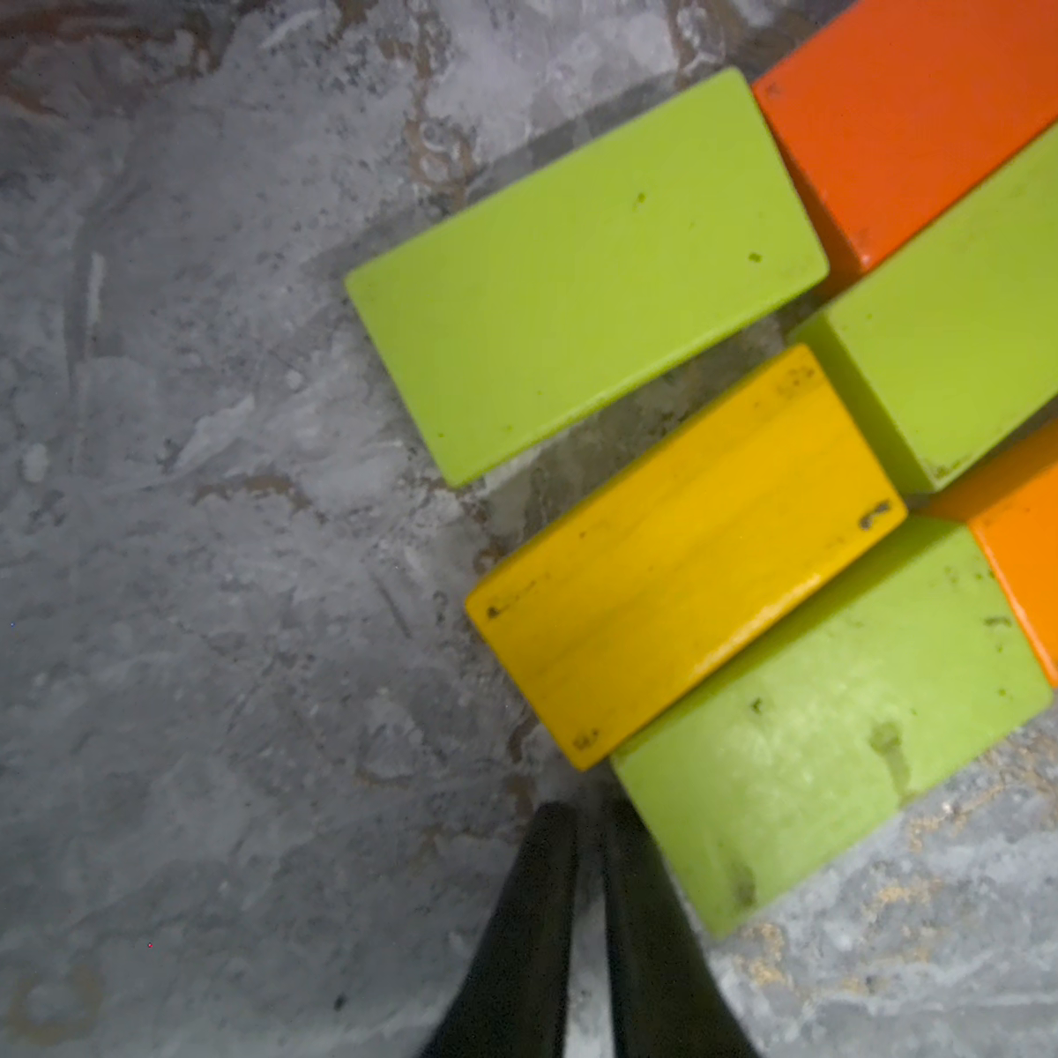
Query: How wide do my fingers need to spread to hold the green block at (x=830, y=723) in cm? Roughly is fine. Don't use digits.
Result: three centimetres
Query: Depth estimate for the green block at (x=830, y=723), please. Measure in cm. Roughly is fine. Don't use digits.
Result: eight centimetres
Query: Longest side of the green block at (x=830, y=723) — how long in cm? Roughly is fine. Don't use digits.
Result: six centimetres
